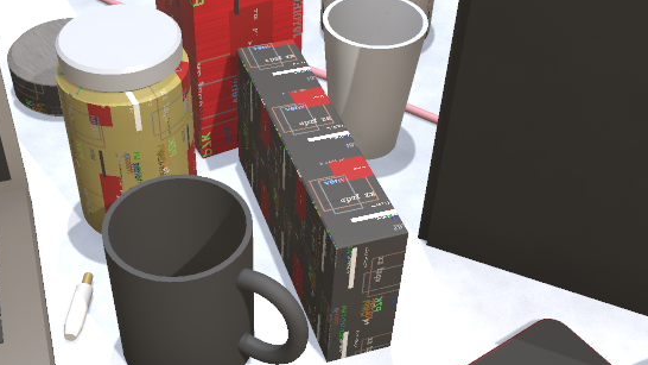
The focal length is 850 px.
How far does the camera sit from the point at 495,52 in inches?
16.79

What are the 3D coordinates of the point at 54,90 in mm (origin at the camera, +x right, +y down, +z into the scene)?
(-188, -64, 583)

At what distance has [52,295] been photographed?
1.583 feet

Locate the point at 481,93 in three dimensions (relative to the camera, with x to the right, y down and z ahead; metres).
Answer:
(0.080, -0.046, 0.444)

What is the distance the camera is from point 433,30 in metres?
0.707

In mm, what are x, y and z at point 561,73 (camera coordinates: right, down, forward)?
(114, -52, 420)

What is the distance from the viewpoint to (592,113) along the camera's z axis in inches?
16.82

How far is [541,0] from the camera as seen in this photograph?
0.400 metres

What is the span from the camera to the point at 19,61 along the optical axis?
0.592m

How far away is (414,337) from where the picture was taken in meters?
0.475

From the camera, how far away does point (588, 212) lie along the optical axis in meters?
0.465

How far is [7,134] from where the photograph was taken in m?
0.505
